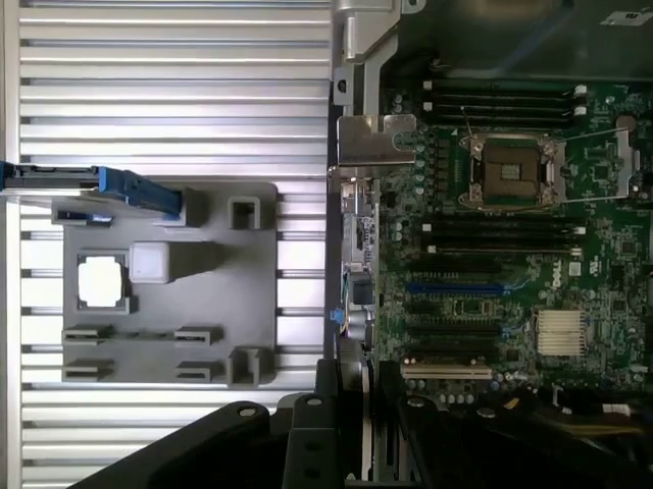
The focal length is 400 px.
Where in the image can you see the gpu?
(359, 255)

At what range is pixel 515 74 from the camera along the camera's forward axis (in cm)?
38.4

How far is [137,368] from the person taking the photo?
406mm

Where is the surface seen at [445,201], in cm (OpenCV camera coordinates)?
(11.7, -4.7, 39.3)

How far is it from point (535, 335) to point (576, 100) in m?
0.23

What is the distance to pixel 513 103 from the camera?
0.39 meters

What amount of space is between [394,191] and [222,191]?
0.569ft

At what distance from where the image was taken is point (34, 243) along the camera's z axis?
0.42 m

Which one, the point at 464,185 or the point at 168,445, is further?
the point at 464,185

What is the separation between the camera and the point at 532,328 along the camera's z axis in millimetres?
395

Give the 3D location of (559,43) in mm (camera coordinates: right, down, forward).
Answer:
(191, -168, 324)

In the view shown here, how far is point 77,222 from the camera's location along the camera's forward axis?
380mm

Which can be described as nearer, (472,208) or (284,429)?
(284,429)

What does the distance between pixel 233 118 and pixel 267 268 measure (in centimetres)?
16.0

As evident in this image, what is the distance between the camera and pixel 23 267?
16.37 inches

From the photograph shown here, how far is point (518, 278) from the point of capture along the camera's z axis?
394 mm

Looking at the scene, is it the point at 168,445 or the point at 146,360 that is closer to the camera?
the point at 168,445

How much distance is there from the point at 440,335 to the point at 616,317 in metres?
0.18
